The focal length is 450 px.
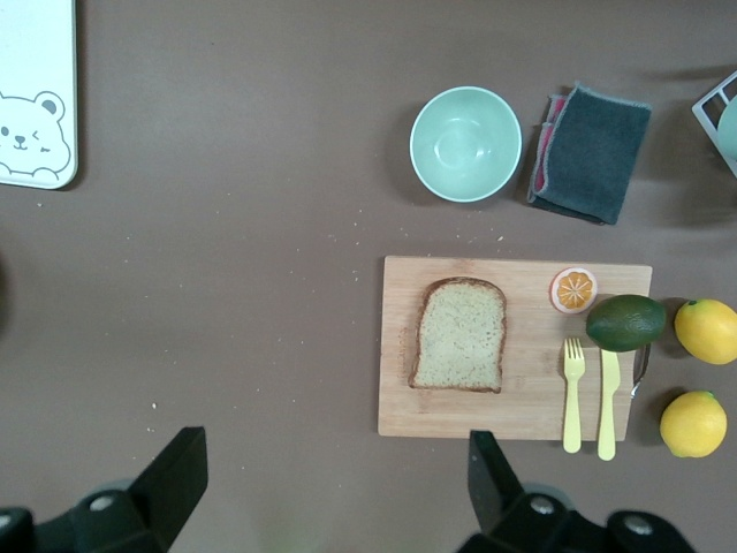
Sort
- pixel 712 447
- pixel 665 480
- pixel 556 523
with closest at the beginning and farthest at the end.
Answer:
pixel 556 523
pixel 712 447
pixel 665 480

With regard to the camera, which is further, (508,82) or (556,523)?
(508,82)

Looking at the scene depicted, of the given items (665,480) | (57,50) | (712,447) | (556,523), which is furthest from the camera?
(665,480)

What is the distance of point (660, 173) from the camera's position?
20.86 inches

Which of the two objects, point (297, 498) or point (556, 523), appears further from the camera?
point (297, 498)

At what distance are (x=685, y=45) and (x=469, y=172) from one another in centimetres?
28.4

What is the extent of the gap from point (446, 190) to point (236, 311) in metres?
0.298

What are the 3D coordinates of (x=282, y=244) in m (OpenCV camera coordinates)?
(-0.109, -0.041, 0.549)

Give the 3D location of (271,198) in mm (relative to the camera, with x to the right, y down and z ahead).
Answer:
(-121, -96, 538)

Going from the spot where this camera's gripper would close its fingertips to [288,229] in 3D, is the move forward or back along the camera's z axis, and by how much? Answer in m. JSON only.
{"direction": "forward", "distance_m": 0.381}

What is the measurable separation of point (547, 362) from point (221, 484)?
469mm

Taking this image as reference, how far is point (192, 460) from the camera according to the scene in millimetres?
139

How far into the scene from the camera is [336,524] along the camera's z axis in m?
0.625

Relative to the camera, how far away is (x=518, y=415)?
578 mm

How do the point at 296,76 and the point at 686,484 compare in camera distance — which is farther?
the point at 686,484

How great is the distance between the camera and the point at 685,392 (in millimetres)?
583

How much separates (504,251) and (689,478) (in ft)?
1.363

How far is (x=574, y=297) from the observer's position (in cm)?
54.1

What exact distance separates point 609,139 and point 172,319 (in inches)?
22.55

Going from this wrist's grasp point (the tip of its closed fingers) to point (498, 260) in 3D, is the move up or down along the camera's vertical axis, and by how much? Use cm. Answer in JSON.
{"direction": "up", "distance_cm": 8.1}

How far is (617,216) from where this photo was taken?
1.709ft

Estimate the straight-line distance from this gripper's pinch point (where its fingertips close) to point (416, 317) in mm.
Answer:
397

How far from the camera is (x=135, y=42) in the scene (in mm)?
505

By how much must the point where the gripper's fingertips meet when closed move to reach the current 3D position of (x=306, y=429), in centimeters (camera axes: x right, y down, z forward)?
(-7.6, 14.2, 43.3)

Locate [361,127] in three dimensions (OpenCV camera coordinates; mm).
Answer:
(-12, -177, 521)

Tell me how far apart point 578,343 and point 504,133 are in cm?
27.4

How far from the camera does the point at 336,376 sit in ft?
1.911
